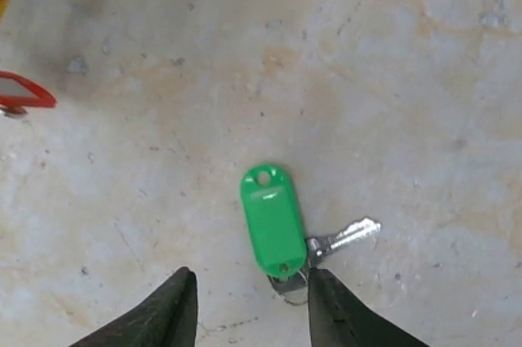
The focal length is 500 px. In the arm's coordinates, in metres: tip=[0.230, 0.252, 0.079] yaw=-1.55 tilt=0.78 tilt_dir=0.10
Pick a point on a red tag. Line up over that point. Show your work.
Red tag: at (6, 89)
Where the gripper would land: (268, 244)
Offset right in the image ≈ -0.092 m
Offset up in the image ≈ 0.060 m
Image right, in the arm's axes = (cos(yaw), sin(yaw)) = (cos(-1.55), sin(-1.55)) = (0.021, -1.000)
Image up, in the arm's axes = (-sin(yaw), cos(yaw)) = (1.000, 0.021)
Move = offset right · image right + offset up · image up = -0.092 · (0.021, -1.000) + 0.060 · (1.000, 0.021) = (0.058, 0.093) m
Target = tip + move = (0.230, 0.252) + (0.058, 0.093) = (0.288, 0.345) m
Distance to move = √(0.058² + 0.093²) = 0.110 m
Already lined up (within 0.02 m)? 0.110 ≥ 0.02, so no
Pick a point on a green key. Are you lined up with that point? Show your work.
Green key: at (266, 187)
Where the gripper would land: (268, 244)
Offset right in the image ≈ -0.001 m
Offset up in the image ≈ 0.024 m
Image right, in the arm's axes = (cos(yaw), sin(yaw)) = (cos(-1.55), sin(-1.55)) = (0.021, -1.000)
Image up, in the arm's axes = (-sin(yaw), cos(yaw)) = (1.000, 0.021)
Move = offset right · image right + offset up · image up = -0.001 · (0.021, -1.000) + 0.024 · (1.000, 0.021) = (0.024, 0.002) m
Target = tip + move = (0.230, 0.252) + (0.024, 0.002) = (0.254, 0.254) m
Distance to move = √(0.024² + 0.002²) = 0.024 m
Lined up (within 0.02 m)? 0.024 ≥ 0.02, so no
